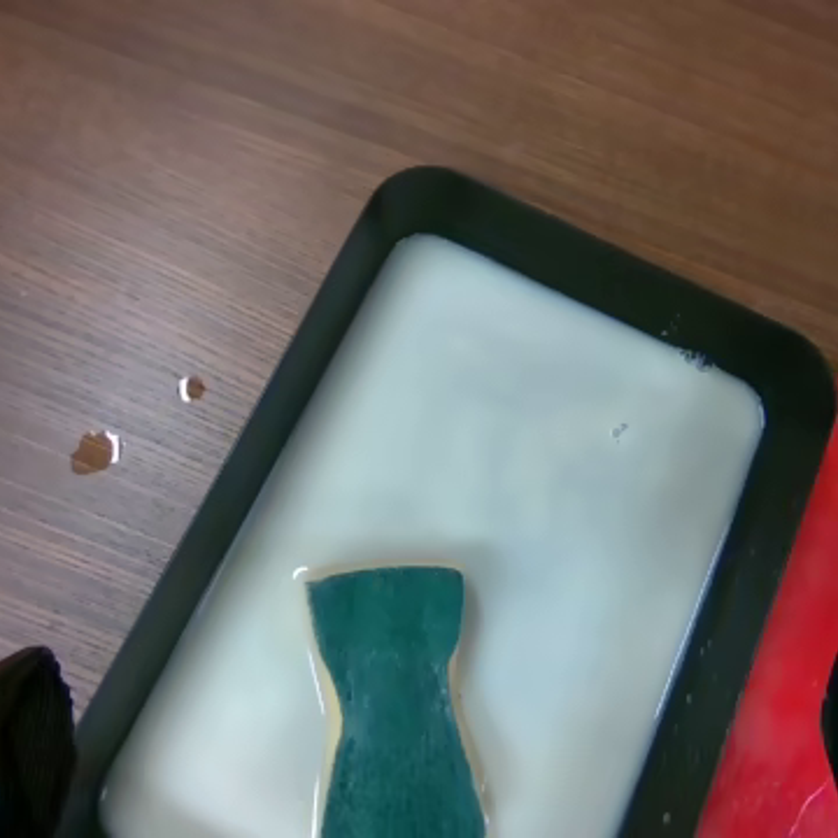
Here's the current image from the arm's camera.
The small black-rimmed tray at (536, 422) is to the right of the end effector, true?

Yes

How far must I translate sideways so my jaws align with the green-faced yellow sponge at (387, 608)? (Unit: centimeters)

For the fingers to line up with the green-faced yellow sponge at (387, 608), the hand should shift 2.0 centimeters to the left.

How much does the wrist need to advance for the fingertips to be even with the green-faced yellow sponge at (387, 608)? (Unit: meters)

Looking down the gripper's axis, the fingertips are behind the green-faced yellow sponge at (387, 608) by 0.128 meters.

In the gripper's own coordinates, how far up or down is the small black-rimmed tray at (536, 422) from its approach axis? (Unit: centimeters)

For the arm to point straight at the small black-rimmed tray at (536, 422), its up/down shift in the tool frame is 6.1 centimeters down.

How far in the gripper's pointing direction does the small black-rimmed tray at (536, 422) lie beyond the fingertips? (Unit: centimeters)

Moving straight along its axis, the tool tip reaches the level of the small black-rimmed tray at (536, 422) after 20.1 centimeters.

